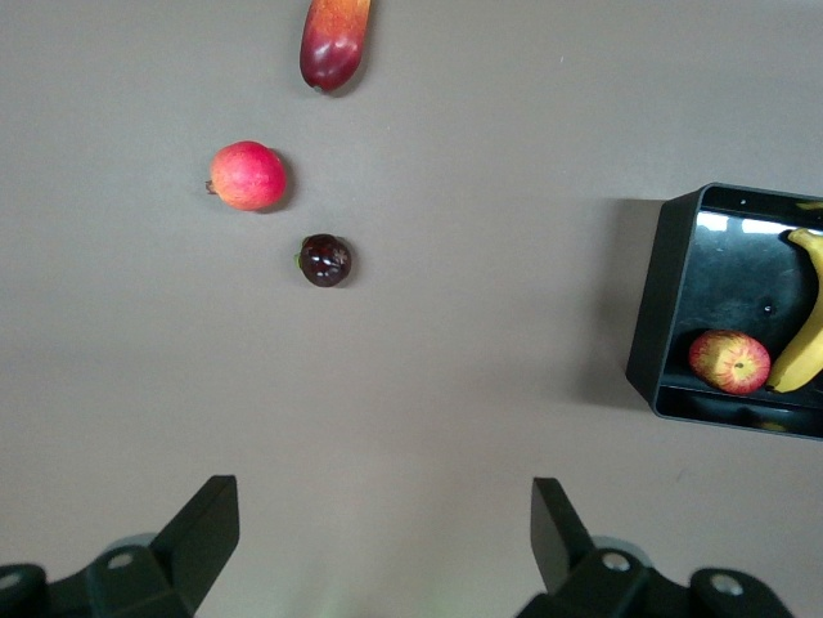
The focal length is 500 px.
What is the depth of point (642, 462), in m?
0.64
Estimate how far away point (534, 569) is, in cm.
66.5
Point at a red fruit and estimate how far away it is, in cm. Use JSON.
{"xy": [247, 175], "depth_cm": 53.5}
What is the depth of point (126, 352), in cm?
63.7
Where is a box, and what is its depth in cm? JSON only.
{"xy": [656, 309], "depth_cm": 55.3}
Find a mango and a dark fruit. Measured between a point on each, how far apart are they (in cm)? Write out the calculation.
Mango: pixel (332, 39), depth: about 51.7 cm
Dark fruit: pixel (324, 260), depth: about 55.7 cm
Difference across the image: about 22.8 cm
Depth difference = 55.7 - 51.7 = 4.0 cm
Straight-line distance = sqrt(difference across the image^2 + depth difference^2) = sqrt(22.8^2 + 4.0^2) = 23.1 cm
